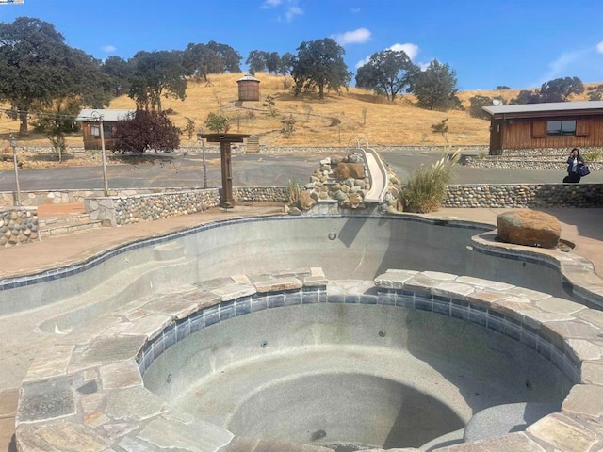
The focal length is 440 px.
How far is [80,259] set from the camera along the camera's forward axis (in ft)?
21.6

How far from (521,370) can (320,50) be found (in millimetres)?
55596

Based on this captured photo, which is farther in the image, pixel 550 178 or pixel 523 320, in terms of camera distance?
pixel 550 178

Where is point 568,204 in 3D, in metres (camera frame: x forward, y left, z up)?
(12.09, -7.34, 0.58)

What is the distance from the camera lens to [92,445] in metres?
2.16

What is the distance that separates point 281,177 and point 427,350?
46.3ft

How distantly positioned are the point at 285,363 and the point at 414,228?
6.21 meters

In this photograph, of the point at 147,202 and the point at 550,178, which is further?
the point at 550,178

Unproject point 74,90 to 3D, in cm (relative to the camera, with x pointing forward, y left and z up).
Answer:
(3838, 1977, 1179)

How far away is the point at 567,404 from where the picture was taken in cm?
246

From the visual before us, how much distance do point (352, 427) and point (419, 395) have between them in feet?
2.40

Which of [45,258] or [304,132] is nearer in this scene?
[45,258]

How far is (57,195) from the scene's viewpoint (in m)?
13.4

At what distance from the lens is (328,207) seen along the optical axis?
10945 millimetres

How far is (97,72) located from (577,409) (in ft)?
161

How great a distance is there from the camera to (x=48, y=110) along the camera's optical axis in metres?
36.1

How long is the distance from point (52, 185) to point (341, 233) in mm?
12050

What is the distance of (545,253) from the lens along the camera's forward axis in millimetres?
6445

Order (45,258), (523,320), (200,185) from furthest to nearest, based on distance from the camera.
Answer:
1. (200,185)
2. (45,258)
3. (523,320)

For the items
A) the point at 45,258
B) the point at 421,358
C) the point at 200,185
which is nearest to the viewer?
the point at 421,358

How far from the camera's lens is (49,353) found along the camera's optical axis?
10.5ft

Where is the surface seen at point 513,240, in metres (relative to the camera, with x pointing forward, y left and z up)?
(7.29, -3.52, -0.24)

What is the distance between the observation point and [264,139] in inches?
1371
